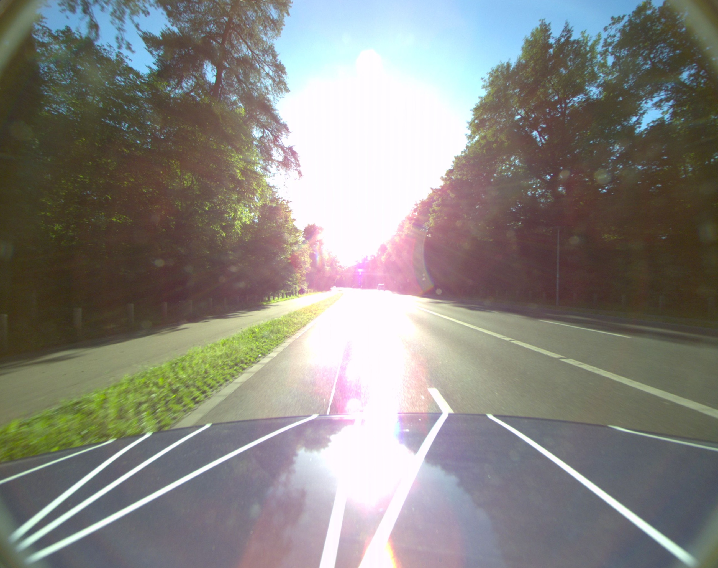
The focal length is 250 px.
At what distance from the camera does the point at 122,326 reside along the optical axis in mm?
8912

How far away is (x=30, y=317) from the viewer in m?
7.24

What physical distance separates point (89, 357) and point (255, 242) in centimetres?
1507

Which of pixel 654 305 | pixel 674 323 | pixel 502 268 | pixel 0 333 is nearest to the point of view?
pixel 0 333

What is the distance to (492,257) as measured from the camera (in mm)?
28175

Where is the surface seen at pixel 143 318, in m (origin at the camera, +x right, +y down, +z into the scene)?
(-9.29, 1.36, 10.82)

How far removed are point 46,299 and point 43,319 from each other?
4.41ft

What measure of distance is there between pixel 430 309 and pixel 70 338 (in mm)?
16243

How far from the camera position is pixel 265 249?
20981mm

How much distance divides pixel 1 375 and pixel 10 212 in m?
4.55

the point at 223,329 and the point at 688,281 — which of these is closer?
the point at 223,329

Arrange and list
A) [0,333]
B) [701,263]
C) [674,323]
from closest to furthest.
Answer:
[0,333] → [674,323] → [701,263]

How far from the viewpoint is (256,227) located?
23.1 meters

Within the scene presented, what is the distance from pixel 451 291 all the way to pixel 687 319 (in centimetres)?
3546

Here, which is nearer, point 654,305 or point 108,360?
point 108,360

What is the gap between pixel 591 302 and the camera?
1764cm

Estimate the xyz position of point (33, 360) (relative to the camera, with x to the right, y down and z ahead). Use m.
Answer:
(-7.53, 1.70, 5.80)

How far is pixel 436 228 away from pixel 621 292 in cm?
1872

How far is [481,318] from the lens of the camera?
38.9 ft

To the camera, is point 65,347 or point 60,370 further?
point 65,347

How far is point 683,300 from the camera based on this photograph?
11.8 metres

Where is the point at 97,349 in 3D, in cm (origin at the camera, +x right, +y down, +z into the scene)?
(-711, 169, 681)

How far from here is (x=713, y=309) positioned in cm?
1054
